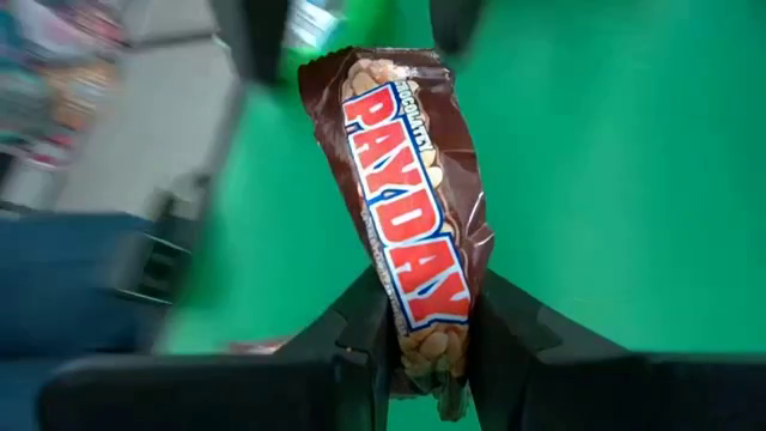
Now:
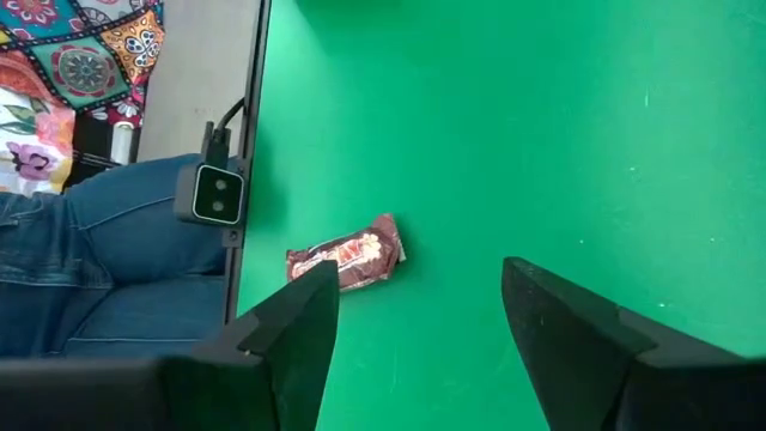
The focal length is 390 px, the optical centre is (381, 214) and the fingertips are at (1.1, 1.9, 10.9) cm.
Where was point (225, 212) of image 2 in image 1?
[159, 289]
